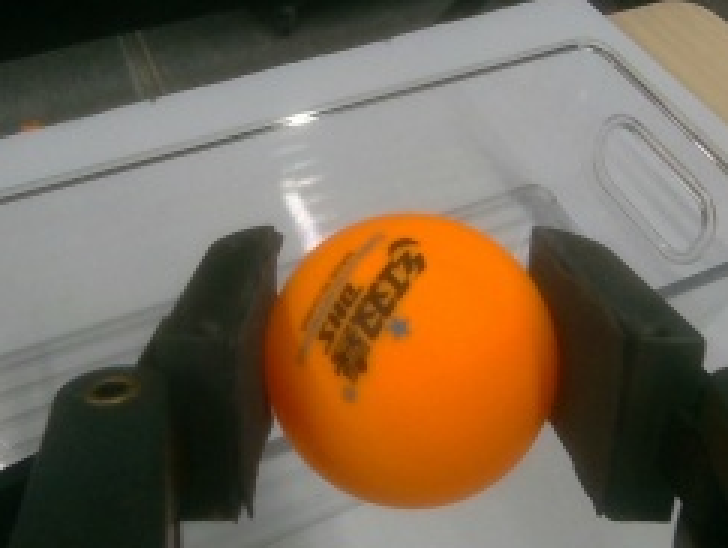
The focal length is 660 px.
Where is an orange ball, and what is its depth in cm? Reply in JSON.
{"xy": [410, 332], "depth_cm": 7.4}
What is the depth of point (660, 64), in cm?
37.5
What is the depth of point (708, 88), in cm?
36.4
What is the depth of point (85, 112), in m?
1.218
